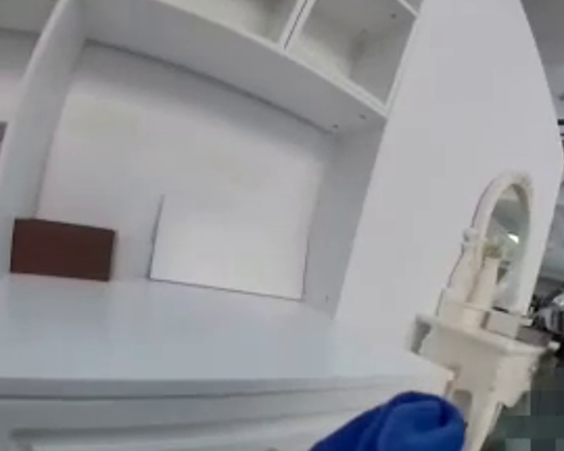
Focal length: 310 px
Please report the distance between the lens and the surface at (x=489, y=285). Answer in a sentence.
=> The camera's distance to the surface at (x=489, y=285) comes out to 1.221 metres.
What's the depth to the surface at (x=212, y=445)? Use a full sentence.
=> In this image, the depth of the surface at (x=212, y=445) is roughly 0.275 metres.
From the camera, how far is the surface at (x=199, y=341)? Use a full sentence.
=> The camera is separated from the surface at (x=199, y=341) by 0.386 metres.
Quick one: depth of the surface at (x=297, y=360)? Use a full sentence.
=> Looking through the camera, the surface at (x=297, y=360) is about 0.372 metres away.
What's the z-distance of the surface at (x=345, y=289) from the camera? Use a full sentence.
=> The surface at (x=345, y=289) lies at roughly 0.770 metres from the camera.
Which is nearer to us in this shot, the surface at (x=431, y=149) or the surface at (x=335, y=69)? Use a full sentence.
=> For the surface at (x=431, y=149) versus the surface at (x=335, y=69), closer to the camera is the surface at (x=335, y=69).
